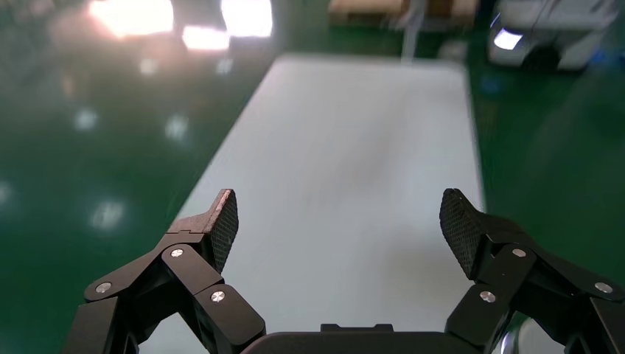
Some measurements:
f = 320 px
> Is it the case that the surface at [89, 330] lies farther from the camera than the surface at [557, 331]? (Y/N)
N
> From where this photo was taken, how far away is the surface at [110, 303]?
Around 8.5 cm.
> How far is the surface at [511, 281] from where the picture was taken?
Maybe 9.0 cm.
> What's the z-distance of the surface at [556, 302] from the camera?
9.5 cm or so.
> The surface at [485, 315] is less than 10 cm from camera, true? (Y/N)
Y
> How far apart, point to point, are the surface at [556, 302] and the surface at [89, 330]?
Around 12.8 cm, point to point.
